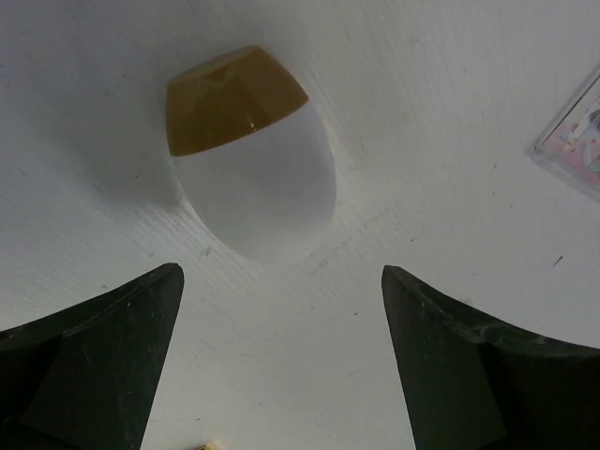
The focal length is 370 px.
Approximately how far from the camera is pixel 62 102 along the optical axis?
13.3 centimetres

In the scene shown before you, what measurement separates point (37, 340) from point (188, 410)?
0.711 feet

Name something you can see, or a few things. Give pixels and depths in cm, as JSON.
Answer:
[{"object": "tan-capped white bottle", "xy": [251, 169], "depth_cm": 16.8}]

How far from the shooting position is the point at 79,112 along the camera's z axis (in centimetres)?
13.7

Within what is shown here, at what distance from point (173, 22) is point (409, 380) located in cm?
14.3

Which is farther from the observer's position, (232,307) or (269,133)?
(232,307)

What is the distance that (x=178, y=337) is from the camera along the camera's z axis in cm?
21.5

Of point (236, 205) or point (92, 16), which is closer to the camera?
point (92, 16)

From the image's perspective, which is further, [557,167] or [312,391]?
[312,391]

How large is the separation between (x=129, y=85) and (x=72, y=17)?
2.6 centimetres

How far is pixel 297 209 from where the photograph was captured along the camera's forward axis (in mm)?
187

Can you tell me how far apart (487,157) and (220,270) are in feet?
0.515

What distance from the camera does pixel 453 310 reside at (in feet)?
0.305

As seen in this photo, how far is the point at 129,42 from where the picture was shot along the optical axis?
128mm

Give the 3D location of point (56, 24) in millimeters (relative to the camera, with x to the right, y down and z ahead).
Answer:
(-78, -67, 121)

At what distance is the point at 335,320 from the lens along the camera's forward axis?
24.4 centimetres

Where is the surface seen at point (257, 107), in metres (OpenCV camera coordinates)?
(-0.013, -0.044, 0.132)

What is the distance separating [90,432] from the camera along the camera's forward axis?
0.277 feet
